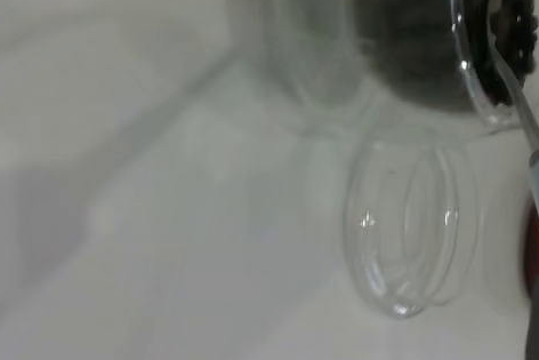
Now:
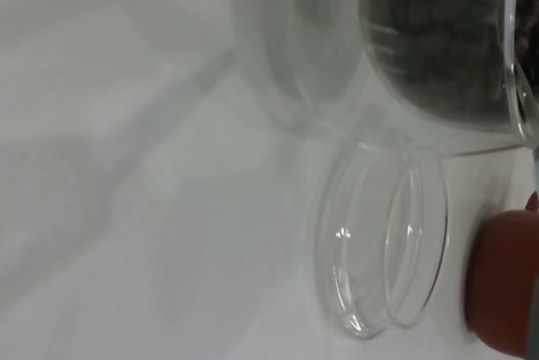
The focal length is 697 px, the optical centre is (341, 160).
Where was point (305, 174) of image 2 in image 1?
[322, 173]
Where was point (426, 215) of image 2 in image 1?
[462, 199]
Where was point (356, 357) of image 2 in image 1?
[399, 334]
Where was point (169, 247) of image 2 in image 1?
[194, 248]
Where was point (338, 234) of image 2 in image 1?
[363, 223]
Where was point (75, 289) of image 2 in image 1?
[113, 288]
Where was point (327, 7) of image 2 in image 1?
[321, 24]
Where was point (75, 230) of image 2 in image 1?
[107, 240]
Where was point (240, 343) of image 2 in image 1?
[273, 326]
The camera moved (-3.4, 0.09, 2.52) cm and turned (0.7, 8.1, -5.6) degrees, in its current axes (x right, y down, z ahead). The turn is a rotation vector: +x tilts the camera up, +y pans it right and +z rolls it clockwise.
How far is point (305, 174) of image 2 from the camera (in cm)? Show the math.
Match in image 1: (322, 173)
Lens distortion: small
With the camera's turn undone = (322, 173) rotated by (-0.7, -8.1, 5.6) degrees = (221, 175)
Shift in x = 221 - 305 = -84 px
Pixels from centre = 221 - 341 = -120 px
Depth = (focal length * move right - pixels from centre * move ahead) / shift = (697 * (-3.4) - (-120) * 2.52) / (-84) = (-2369.8 - (-302.4)) / (-84) = -2067.4 / (-84) = 24.6 cm
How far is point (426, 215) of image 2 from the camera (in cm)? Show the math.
Match in image 1: (462, 199)
Lens distortion: small
With the camera's turn undone = (462, 199) rotated by (-0.7, -8.1, 5.6) degrees = (358, 214)
Shift in x = 358 - 426 = -68 px
Pixels from centre = 358 - 341 = 17 px
Depth = (focal length * move right - pixels from centre * move ahead) / shift = (697 * (-3.4) - 17 * 2.52) / (-68) = (-2369.8 - 42.84) / (-68) = -2412.64 / (-68) = 35.5 cm
